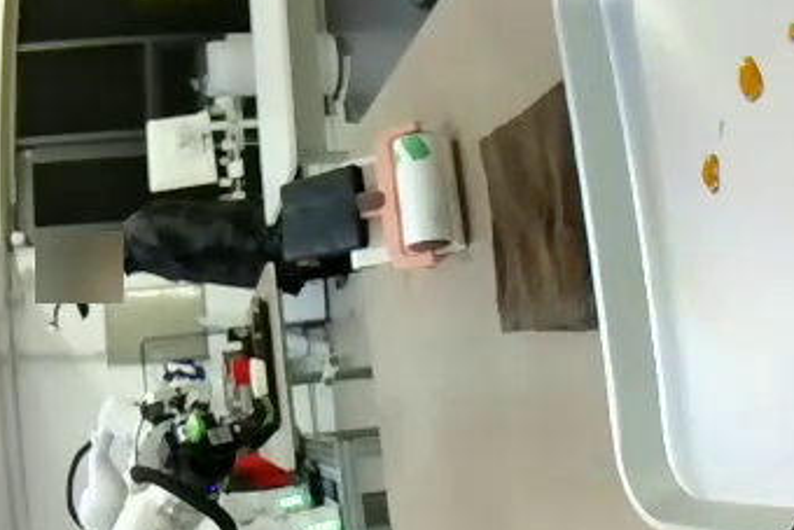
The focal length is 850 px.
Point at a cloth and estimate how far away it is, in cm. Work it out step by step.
Pixel: (542, 255)
Opposite edges: (524, 112), (549, 330)
Size in pixels = √((549 - 524)² + (330 - 112)²) = 219 px
Physical size ≈ 15.7 cm
Depth = focal length × physical size / size in pixels = 850 × 15.7 / 219 = 60.9 cm
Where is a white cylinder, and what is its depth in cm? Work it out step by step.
Pixel: (423, 162)
Opposite edges: (417, 133), (429, 249)
Size in pixels = √((429 - 417)² + (249 - 133)²) = 117 px
Physical size ≈ 10.6 cm
Depth = focal length × physical size / size in pixels = 850 × 10.6 / 117 = 77.0 cm
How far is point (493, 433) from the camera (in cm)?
75.2
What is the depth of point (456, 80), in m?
0.766
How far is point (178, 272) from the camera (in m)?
2.702
